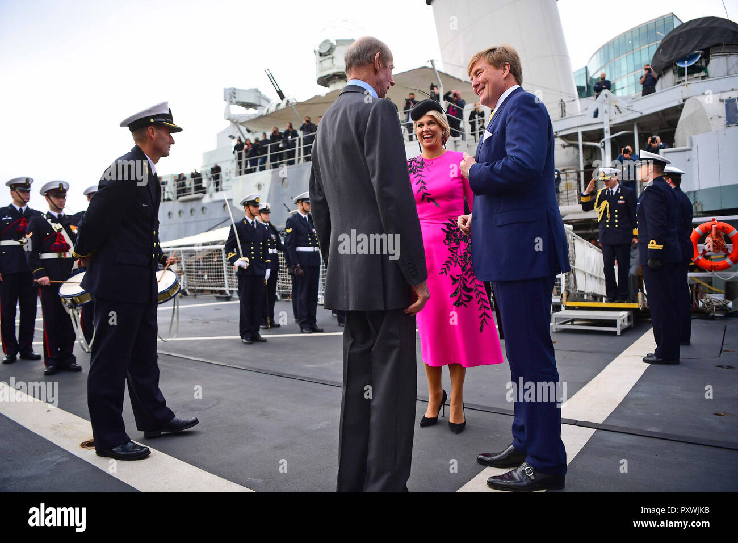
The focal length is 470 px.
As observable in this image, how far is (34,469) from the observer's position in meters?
2.38

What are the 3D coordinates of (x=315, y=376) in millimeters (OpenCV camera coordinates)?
(-477, 947, 4266)

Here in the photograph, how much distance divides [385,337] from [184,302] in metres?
12.2

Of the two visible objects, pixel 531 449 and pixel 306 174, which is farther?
pixel 306 174

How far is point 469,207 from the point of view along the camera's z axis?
10.0 feet

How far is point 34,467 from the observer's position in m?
2.39

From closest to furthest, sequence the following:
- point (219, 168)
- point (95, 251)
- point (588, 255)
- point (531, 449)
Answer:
point (531, 449), point (95, 251), point (588, 255), point (219, 168)

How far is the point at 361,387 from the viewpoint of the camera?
196 cm

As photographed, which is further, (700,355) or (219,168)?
(219,168)

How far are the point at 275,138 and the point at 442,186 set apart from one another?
54.9 ft

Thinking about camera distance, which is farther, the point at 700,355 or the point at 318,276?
the point at 318,276

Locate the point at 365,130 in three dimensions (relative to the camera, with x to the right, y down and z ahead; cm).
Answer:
(-1, -56, 190)

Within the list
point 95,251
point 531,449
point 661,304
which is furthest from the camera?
point 661,304

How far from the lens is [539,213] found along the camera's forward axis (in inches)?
85.1

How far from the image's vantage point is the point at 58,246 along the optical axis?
5.08 m

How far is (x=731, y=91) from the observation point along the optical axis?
439 inches

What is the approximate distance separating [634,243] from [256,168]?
15058 mm

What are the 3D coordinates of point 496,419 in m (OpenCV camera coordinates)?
(0.82, 0.95, 3.03)

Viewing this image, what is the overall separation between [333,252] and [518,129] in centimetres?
99

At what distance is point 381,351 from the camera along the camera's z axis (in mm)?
1918

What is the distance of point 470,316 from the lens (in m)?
3.00

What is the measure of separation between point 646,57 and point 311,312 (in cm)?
6128
